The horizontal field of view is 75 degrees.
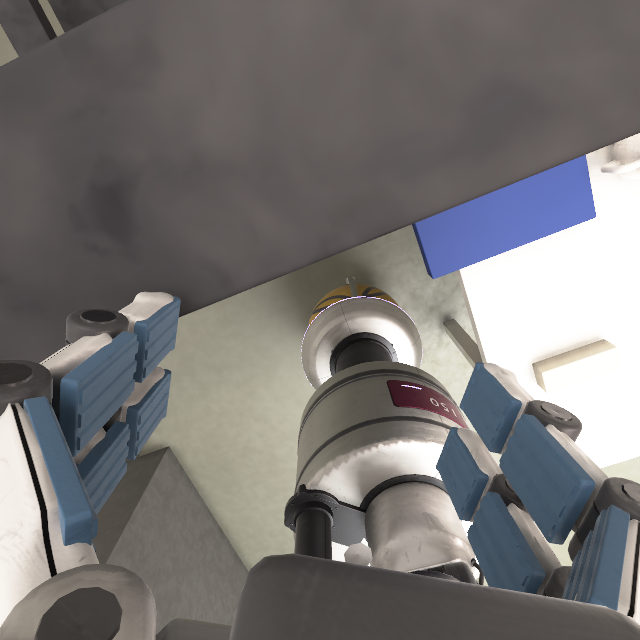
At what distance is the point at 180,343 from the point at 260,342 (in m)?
0.310

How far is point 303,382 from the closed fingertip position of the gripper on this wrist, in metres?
1.550

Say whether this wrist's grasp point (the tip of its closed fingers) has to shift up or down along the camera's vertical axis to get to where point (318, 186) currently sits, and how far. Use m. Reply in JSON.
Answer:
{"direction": "up", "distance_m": 0.070}

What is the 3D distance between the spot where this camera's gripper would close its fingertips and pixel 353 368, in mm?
690

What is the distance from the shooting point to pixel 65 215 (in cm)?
13.8

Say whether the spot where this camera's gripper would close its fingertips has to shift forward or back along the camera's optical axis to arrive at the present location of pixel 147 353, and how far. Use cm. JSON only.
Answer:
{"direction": "back", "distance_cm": 2.8}

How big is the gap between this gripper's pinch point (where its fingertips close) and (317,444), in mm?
566

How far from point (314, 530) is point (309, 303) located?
1.048 metres

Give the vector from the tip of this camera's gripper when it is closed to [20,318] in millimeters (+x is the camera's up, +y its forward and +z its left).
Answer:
(28, 3, 107)

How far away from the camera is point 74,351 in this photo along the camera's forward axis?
0.095 m

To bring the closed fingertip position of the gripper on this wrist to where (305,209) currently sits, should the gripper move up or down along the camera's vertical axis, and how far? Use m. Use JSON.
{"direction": "up", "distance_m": 0.064}

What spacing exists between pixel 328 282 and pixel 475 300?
2.671ft

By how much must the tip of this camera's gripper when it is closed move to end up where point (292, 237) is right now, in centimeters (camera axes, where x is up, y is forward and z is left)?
(5.5, -0.7, 0.8)

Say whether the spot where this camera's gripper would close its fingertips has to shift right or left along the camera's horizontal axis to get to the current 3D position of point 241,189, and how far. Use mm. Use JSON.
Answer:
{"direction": "left", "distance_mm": 25}

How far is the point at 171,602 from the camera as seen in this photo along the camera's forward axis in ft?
4.781

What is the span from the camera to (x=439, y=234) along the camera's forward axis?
69.5 cm

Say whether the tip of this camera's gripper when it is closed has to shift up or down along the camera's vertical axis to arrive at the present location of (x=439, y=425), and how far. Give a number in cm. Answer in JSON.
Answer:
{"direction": "down", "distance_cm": 13.5}

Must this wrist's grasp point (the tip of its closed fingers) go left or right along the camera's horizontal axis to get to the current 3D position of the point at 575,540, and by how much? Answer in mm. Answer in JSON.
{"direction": "right", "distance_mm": 60}

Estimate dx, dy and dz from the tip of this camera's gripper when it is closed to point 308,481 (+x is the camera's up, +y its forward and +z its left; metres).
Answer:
(-0.216, 0.484, 0.017)

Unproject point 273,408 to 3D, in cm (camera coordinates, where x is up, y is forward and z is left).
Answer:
(-36.4, 172.1, 19.1)
